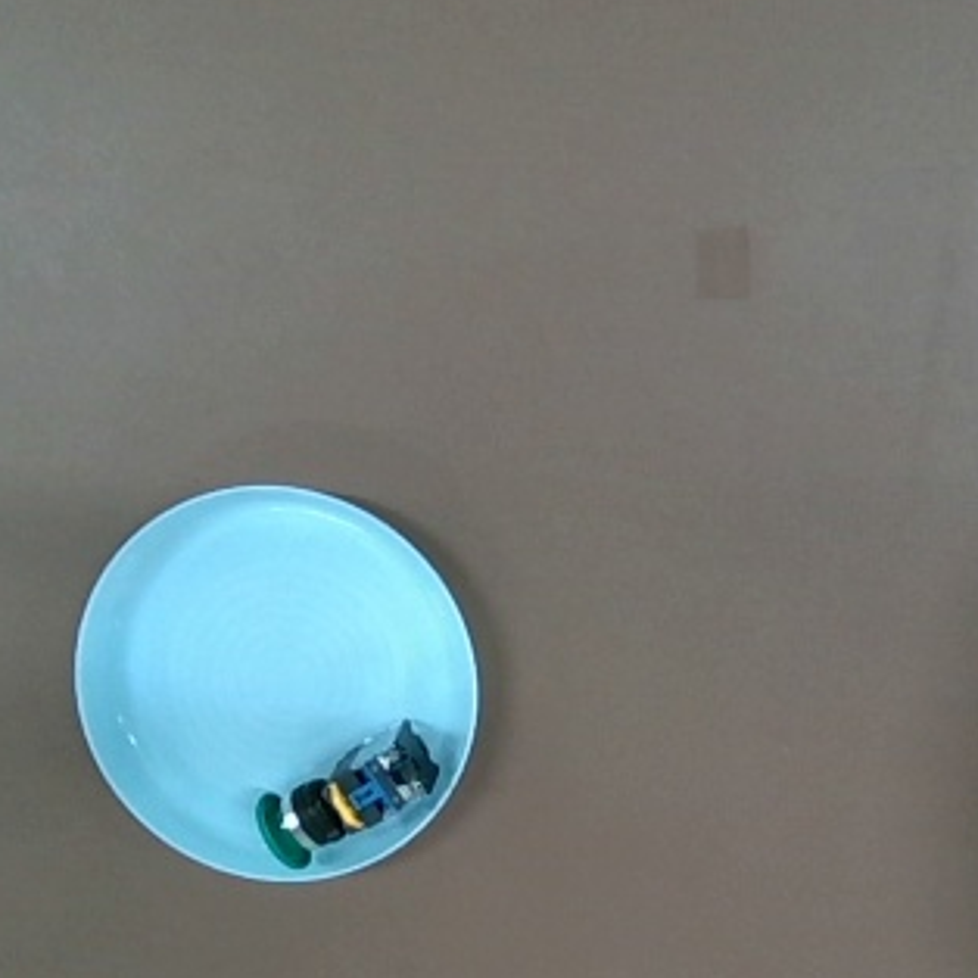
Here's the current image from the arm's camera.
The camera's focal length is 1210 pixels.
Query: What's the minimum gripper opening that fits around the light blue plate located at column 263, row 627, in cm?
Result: 18.5
